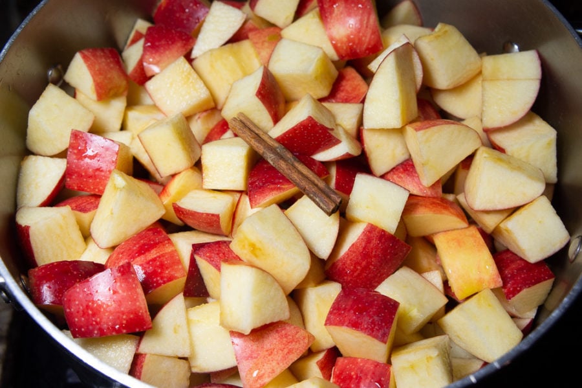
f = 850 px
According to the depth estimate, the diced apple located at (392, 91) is 43.6 cm from the camera.
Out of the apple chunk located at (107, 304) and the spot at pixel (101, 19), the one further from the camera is the spot at pixel (101, 19).
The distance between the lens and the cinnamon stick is 43.0 cm.
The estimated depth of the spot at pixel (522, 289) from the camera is 42.4 cm.
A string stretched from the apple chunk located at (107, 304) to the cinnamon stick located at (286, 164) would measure 11.1 cm.
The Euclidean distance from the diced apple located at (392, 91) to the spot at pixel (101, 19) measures 18.5 cm.
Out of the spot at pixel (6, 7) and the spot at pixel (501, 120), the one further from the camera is the spot at pixel (6, 7).
